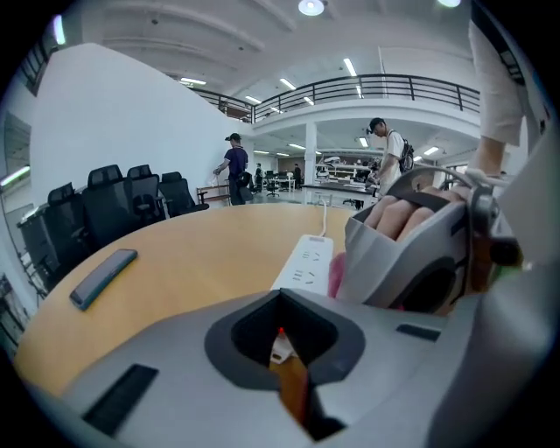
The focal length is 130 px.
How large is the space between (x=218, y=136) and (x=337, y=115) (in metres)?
3.04

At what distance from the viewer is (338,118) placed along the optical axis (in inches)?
108.39

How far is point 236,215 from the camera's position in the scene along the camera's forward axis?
0.47m

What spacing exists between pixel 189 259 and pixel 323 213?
462mm

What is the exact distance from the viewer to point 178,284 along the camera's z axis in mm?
160

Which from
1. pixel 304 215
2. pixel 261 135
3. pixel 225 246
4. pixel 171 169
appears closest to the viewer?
pixel 225 246

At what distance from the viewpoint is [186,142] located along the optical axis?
1967mm

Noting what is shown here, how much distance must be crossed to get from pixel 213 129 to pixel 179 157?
0.98m

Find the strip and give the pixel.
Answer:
(306, 262)

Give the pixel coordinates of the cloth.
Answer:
(334, 275)

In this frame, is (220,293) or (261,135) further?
(261,135)

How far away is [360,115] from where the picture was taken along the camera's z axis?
2422 millimetres

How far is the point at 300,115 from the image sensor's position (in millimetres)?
3221

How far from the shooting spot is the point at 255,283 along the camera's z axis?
0.18 m

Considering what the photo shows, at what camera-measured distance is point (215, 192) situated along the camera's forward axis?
2.65 m

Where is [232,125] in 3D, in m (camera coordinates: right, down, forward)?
(-1.105, -2.391, 2.639)

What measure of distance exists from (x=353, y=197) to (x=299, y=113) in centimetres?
351.1

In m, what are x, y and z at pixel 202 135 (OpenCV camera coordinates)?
(-1.541, -1.831, 2.167)

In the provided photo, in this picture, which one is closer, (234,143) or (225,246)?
(225,246)
